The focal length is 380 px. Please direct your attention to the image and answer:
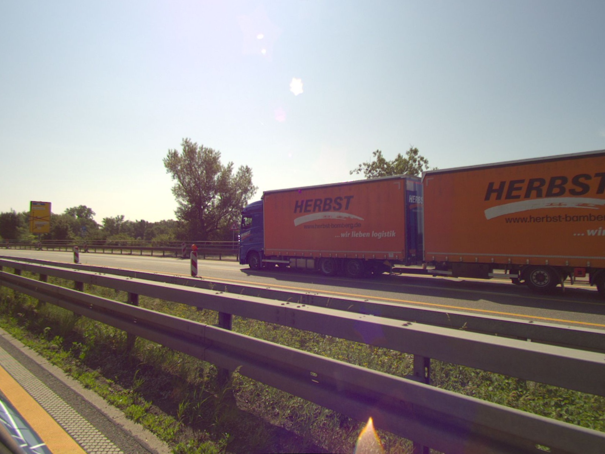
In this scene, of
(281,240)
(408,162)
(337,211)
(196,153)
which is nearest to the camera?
(337,211)

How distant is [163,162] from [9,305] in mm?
35490

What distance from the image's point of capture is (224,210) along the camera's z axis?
122 ft

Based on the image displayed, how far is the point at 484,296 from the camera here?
464 inches

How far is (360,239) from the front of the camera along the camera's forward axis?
15434mm

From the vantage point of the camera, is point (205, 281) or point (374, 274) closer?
point (374, 274)

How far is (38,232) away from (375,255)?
2661 inches

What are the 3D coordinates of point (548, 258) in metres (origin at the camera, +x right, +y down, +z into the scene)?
(7.32, 0.92, 11.17)

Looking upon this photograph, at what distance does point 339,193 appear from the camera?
52.9 ft

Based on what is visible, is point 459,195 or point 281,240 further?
point 281,240

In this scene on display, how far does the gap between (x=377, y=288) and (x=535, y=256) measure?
5.16 metres

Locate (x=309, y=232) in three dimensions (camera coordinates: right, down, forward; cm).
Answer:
(31, 22, 1727)

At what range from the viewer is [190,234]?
1586 inches

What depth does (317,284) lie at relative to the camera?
1476cm

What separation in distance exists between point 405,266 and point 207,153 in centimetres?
3125

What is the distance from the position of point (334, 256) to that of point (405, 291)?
434 centimetres

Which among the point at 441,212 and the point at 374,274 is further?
the point at 374,274

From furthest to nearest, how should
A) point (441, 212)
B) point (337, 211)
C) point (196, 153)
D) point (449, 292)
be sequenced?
point (196, 153) > point (337, 211) > point (441, 212) > point (449, 292)

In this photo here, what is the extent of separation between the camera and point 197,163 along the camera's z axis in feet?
131

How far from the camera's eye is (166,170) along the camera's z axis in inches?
1663

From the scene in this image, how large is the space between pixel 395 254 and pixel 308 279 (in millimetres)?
4188

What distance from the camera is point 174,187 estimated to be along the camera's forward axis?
43501 mm

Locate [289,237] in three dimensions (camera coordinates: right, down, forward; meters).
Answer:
(-0.63, 0.50, 18.09)
